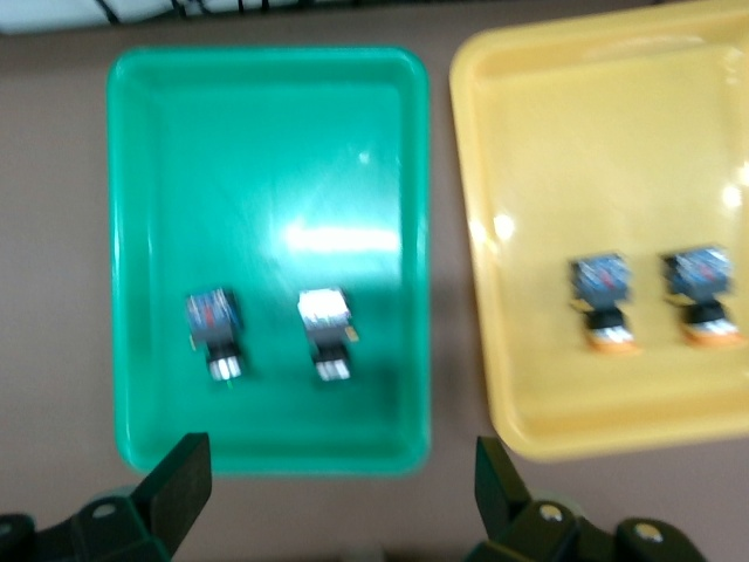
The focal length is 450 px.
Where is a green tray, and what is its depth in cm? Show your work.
Location: (269, 169)
Opposite edges: (267, 49), (269, 472)
Size in pixels = √((269 - 267)² + (472 - 49)²) = 423 px
Physical size ≈ 33.4 cm
Depth = focal length × physical size / size in pixels = 450 × 33.4 / 423 = 35.5 cm
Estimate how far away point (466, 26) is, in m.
0.37
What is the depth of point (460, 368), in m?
0.38
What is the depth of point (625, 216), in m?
0.37
